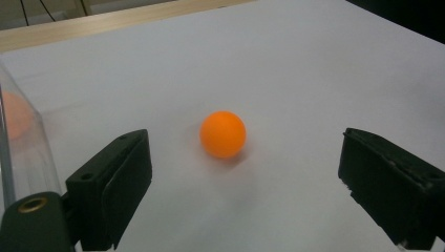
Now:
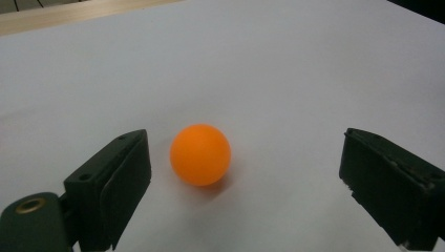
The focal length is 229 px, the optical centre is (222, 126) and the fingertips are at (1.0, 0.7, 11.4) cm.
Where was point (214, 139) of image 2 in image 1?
[234, 122]
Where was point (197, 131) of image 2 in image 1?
[220, 116]
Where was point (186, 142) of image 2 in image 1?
[212, 124]
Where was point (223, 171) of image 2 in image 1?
[239, 147]
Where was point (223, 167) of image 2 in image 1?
[239, 145]
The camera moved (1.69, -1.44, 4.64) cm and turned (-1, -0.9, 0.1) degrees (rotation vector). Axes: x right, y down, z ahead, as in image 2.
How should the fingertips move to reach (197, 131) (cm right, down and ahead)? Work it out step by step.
Match in image 1: (220, 116)
Lens distortion: small
Without the rotation = (220, 116) rotated by (1, 0.9, -0.1) degrees = (224, 112)
Disparity in x = 224 − 197 = 27 px
Pixels from centre = 224 − 222 = 2 px
Depth = (focal length × move right − pixels from centre × move ahead) / disparity = (229 × 1.69 − 2 × 4.64) / 27 = (387.01 − 9.28) / 27 = 377.73 / 27 = 14.0 cm
Right of the camera = (x − centre x) × depth / focal length = (197 − 222) × 14.0 / 229 = -1.5 cm
Down from the camera = (y − centre y) × depth / focal length = (131 − 126) × 14.0 / 229 = 0.3 cm
Offset = (right, down, depth) − fingertips = (-1.5, 0.3, 14.0) − (1.0, 0.7, 11.4) = (-2.5, -0.4, 2.6) cm
Between the fingers? no
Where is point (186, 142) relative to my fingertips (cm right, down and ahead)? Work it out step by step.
Match in image 1: (212, 124)
Lens distortion: small
Without the rotation = (212, 124) rotated by (1, 0.9, -0.1) degrees = (216, 120)
Disparity in x = 216 − 186 = 30 px
Pixels from centre = 216 − 222 = -6 px
Depth = (focal length × move right − pixels from centre × move ahead) / disparity = (229 × 1.69 − (-6) × 4.64) / 30 = (387.01 − (-27.84)) / 30 = 414.85 / 30 = 13.8 cm
Right of the camera = (x − centre x) × depth / focal length = (186 − 222) × 13.8 / 229 = -2.2 cm
Down from the camera = (y − centre y) × depth / focal length = (142 − 126) × 13.8 / 229 = 1.0 cm
Offset = (right, down, depth) − fingertips = (-2.2, 1.0, 13.8) − (1.0, 0.7, 11.4) = (-3.2, 0.3, 2.4) cm
Between the fingers? no
